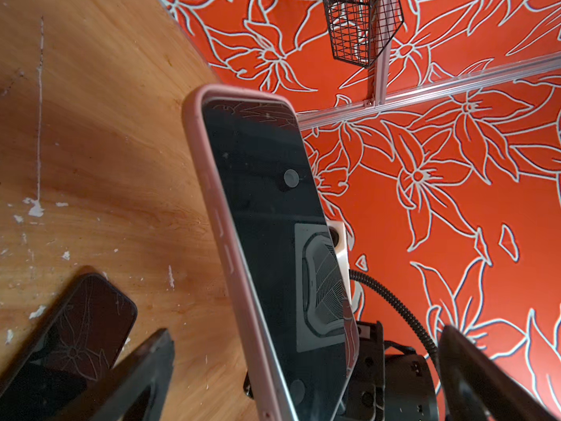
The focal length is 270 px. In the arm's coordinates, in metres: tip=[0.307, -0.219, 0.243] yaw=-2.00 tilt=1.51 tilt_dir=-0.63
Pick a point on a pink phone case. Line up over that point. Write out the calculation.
Pink phone case: at (273, 401)
Going straight down, the gripper lands at: (257, 348)
Offset right in the image ≈ 0.022 m
Offset up in the image ≈ -0.009 m
Image right, in the arm's axes = (cos(yaw), sin(yaw)) = (cos(-2.00), sin(-2.00)) = (-0.416, -0.909)
Image up, in the arm's axes = (-sin(yaw), cos(yaw)) = (0.909, -0.416)
Move = offset right × image right + offset up × image up = 0.022 × (-0.416, -0.909) + (-0.009) × (0.909, -0.416) = (-0.017, -0.016) m
Target = tip + move = (0.307, -0.219) + (-0.017, -0.016) = (0.290, -0.235) m
Distance to move = √((-0.017)² + (-0.016)²) = 0.023 m
Lined up before the move (within 0.02 m)? 0.023 ≥ 0.02, so no
